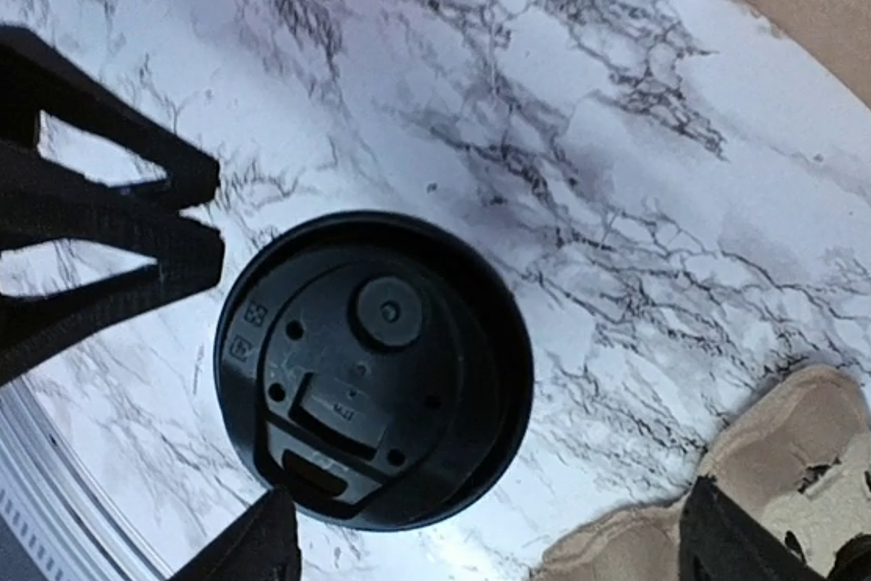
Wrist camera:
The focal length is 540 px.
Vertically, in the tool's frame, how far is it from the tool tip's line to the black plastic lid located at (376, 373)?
Up by 6 mm.
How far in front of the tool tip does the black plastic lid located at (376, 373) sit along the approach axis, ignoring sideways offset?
38 mm.
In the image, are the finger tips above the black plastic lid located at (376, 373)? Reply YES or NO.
NO.
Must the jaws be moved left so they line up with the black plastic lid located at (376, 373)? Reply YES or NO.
YES.
